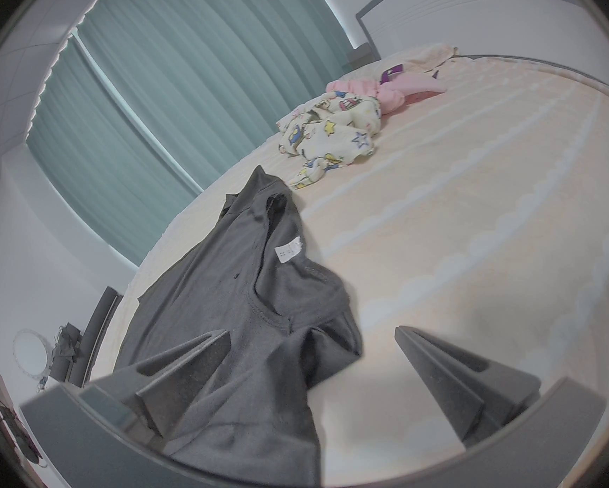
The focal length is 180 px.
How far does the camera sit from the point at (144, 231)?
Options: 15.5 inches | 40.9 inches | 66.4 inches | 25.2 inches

66.4 inches

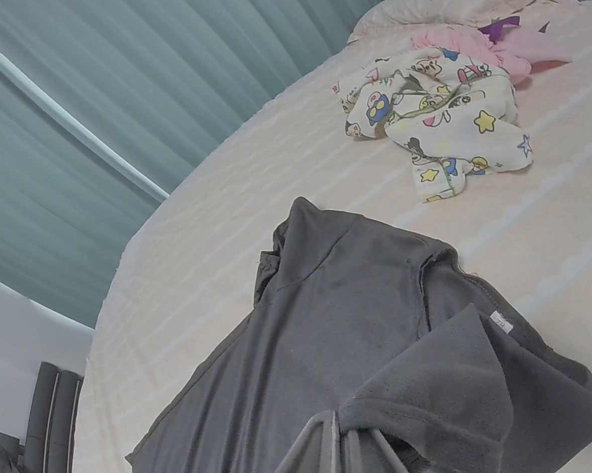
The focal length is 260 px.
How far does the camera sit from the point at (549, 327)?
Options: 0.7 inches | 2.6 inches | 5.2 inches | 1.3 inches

5.2 inches

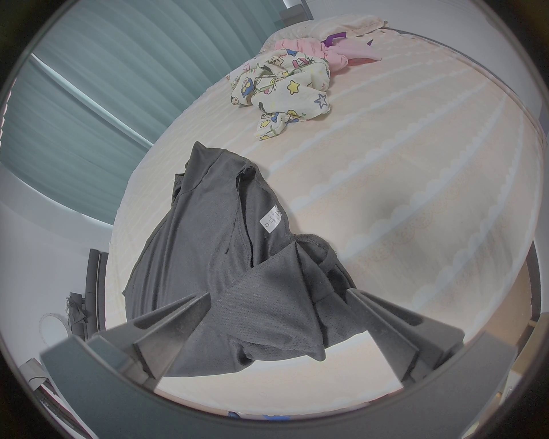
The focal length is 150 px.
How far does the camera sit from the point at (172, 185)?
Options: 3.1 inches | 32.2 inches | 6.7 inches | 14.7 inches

14.7 inches

